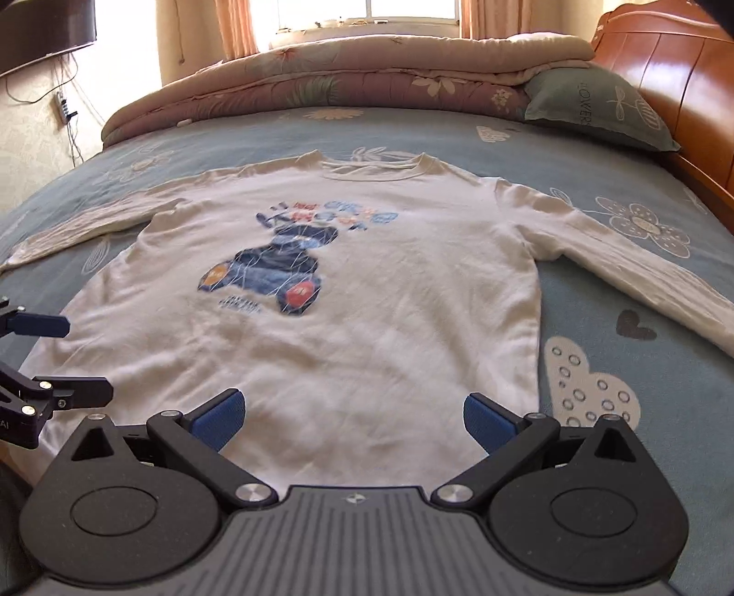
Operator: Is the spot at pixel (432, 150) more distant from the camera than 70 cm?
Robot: no
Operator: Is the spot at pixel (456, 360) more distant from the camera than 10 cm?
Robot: yes
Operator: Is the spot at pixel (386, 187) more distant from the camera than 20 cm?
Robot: yes
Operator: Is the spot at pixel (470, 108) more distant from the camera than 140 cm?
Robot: no
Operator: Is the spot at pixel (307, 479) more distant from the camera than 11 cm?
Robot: yes
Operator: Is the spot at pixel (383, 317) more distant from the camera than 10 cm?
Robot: yes
